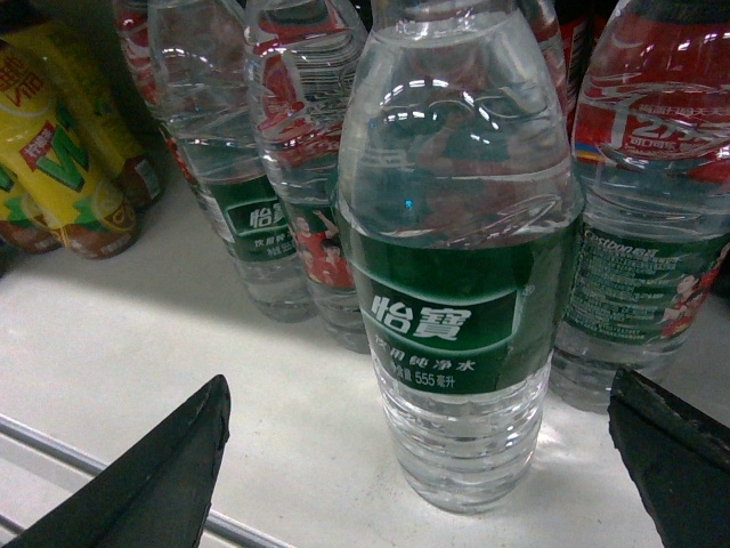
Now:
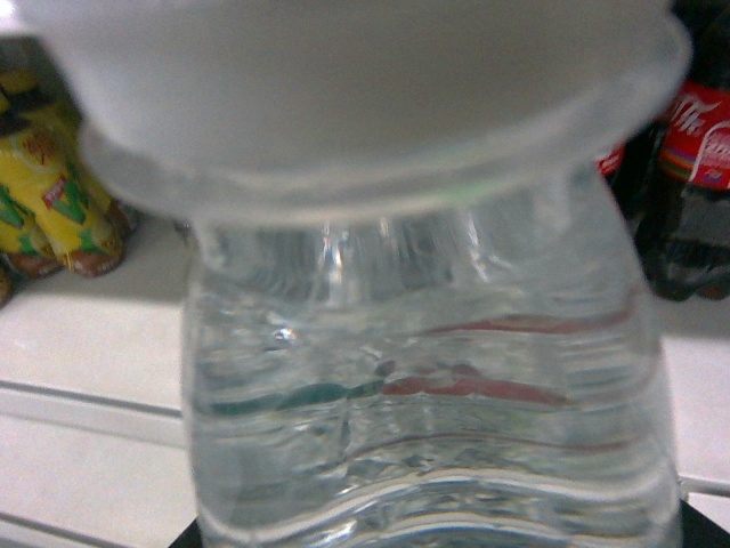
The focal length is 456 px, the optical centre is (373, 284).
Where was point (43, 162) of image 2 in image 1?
[19, 104]
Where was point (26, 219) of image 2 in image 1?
[15, 180]
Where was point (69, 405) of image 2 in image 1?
[31, 449]
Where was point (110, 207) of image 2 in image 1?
[124, 167]
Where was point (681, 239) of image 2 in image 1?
out of view
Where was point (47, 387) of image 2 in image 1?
[9, 416]
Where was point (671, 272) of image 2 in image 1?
out of view
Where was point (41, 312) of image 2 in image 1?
[30, 300]
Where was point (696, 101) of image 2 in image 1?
out of view
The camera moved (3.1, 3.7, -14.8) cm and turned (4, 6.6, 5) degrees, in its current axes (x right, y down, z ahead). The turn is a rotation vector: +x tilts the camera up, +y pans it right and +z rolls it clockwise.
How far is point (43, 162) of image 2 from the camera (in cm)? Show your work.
Same point in image 1: (19, 104)
Lens distortion: small
Without the rotation = (19, 104) rotated by (-4, -6.6, -5) degrees = (-78, 159)
Parallax in x = -78 - 43 = -121 px
Pixels from centre = -78 - 373 = -451 px
Depth = (focal length × move right - pixels from centre × move ahead) / parallax = (456 × 3.1 - (-451) × (-14.8)) / (-121) = (1413.6 - 6674.8) / (-121) = -5261.2 / (-121) = 43.5 cm
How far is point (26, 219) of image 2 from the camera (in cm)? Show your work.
Same point in image 1: (15, 180)
Lens distortion: small
Without the rotation = (15, 180) rotated by (-4, -6.6, -5) degrees = (-81, 241)
Parallax in x = -81 - 26 = -107 px
Pixels from centre = -81 - 373 = -454 px
Depth = (focal length × move right - pixels from centre × move ahead) / parallax = (456 × 3.1 - (-454) × (-14.8)) / (-107) = (1413.6 - 6719.2) / (-107) = -5305.6 / (-107) = 49.6 cm
